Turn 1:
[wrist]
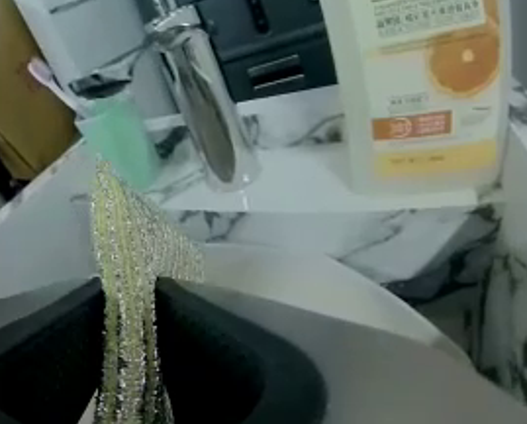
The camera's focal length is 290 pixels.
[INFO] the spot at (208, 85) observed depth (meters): 0.201
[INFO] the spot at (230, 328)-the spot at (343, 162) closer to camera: spot at (230, 328)
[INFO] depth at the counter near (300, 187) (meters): 0.240
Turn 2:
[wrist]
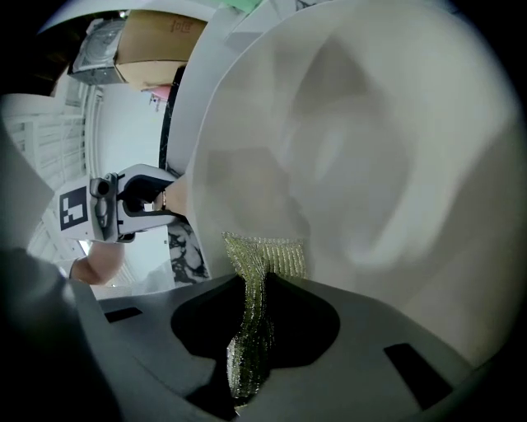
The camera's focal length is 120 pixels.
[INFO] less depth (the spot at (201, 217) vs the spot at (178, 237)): spot at (201, 217)
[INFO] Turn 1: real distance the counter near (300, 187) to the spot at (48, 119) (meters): 0.697
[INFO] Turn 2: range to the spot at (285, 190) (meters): 0.147
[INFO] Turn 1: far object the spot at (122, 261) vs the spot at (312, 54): spot at (312, 54)
